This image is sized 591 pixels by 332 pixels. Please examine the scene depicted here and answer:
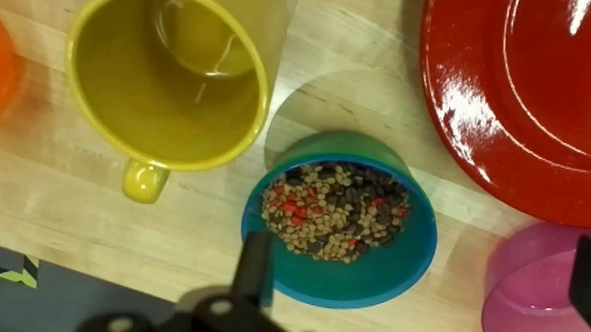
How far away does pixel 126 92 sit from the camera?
10.94 inches

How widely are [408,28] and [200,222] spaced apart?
201 millimetres

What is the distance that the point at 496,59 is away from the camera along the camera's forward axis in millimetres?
306

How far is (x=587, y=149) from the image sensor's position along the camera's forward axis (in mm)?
330

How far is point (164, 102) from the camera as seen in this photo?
0.30 metres

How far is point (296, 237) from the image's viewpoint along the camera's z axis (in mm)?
372

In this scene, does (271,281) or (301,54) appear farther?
(301,54)

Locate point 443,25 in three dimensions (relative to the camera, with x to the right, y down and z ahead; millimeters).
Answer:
(78, -74, 288)

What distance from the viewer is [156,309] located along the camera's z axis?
1.90m

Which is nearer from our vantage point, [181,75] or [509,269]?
[181,75]

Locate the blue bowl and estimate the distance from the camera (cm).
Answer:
(360, 277), 36.8 cm

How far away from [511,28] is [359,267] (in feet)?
0.59

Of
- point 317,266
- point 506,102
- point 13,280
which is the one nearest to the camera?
point 506,102

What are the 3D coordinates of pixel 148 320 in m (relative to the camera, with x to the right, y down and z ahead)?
(-0.029, 0.030, 0.108)

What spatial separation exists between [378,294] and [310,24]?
0.17 metres

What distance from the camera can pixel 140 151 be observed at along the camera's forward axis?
26.1cm

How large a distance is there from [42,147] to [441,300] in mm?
313

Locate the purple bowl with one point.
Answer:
[533,328]

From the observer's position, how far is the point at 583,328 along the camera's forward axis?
1.342ft
